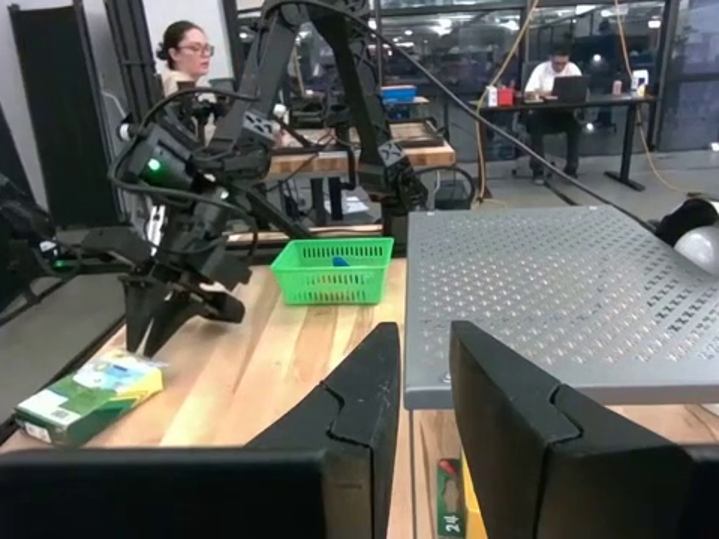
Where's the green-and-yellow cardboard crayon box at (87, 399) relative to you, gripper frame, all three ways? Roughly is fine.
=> Should be 275 mm to the left, 201 mm down and 263 mm forward.
